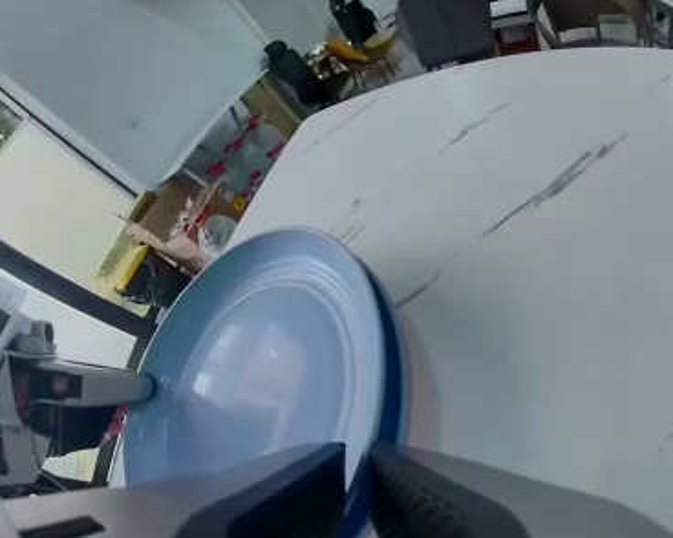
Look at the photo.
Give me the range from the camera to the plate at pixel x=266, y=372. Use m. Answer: 0.170 meters
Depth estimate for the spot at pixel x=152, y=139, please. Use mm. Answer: 2070 millimeters
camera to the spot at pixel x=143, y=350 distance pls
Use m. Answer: 2.172 meters
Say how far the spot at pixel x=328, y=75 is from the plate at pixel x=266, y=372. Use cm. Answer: 397.3 centimeters
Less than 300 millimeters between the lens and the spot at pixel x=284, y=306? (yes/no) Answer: Yes
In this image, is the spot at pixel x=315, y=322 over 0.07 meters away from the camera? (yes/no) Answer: Yes
